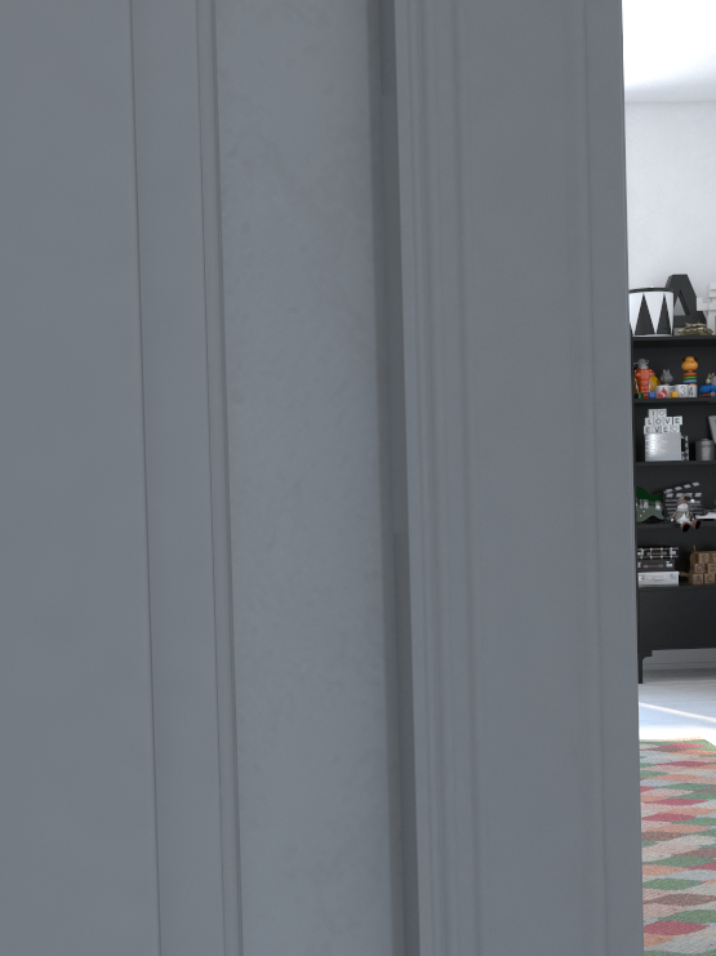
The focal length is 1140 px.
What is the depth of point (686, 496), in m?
5.774
